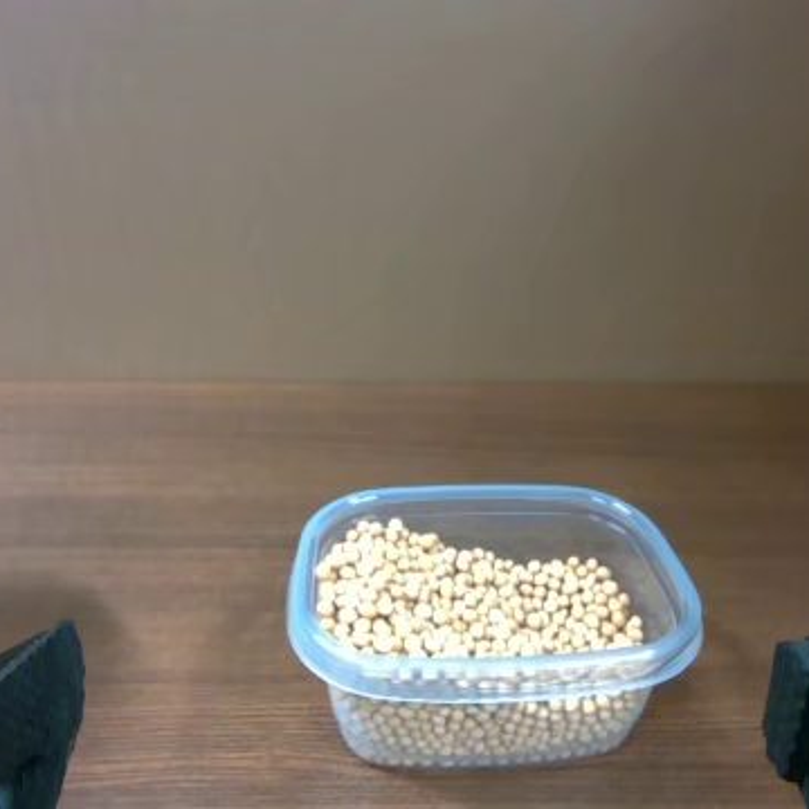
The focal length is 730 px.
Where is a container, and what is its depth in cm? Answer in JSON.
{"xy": [432, 711], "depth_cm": 26.3}
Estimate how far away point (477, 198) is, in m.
0.580
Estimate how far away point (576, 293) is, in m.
0.623
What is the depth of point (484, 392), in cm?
63.0
